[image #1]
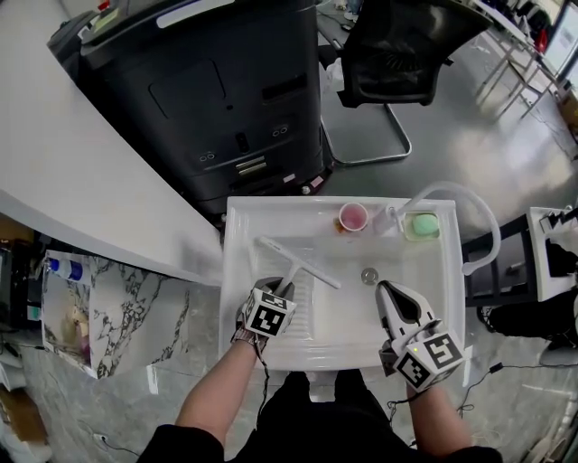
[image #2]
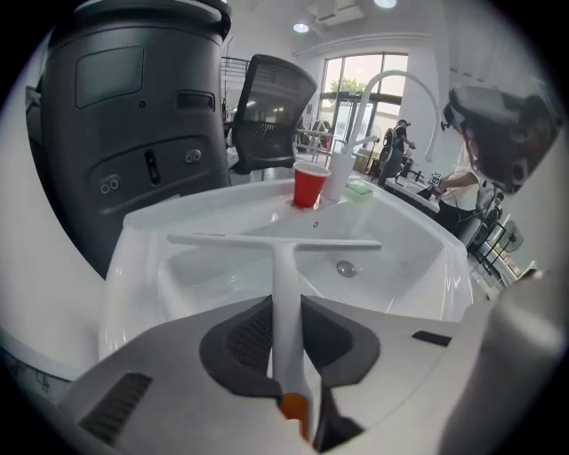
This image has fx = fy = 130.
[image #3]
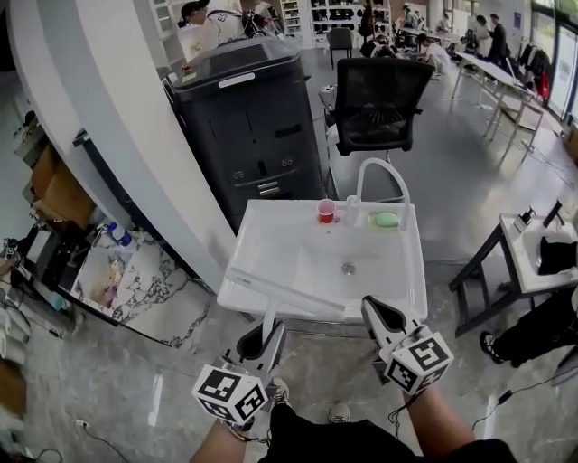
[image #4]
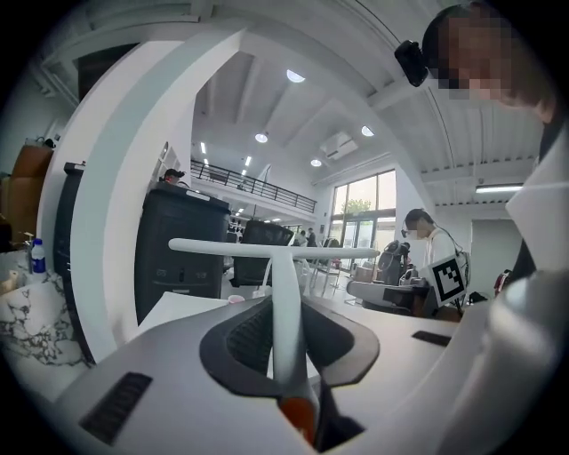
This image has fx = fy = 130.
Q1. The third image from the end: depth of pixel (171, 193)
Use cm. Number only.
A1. 30.4

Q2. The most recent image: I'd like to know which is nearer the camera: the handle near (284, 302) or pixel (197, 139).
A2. handle near (284, 302)

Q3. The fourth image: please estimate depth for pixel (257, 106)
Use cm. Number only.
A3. 389.9

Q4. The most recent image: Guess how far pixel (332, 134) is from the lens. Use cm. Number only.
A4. 434.8

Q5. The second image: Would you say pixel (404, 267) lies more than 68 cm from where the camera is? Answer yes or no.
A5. No

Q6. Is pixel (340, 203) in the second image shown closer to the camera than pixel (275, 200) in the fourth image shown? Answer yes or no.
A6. Yes

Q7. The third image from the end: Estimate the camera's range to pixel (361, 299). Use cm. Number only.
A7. 28.1

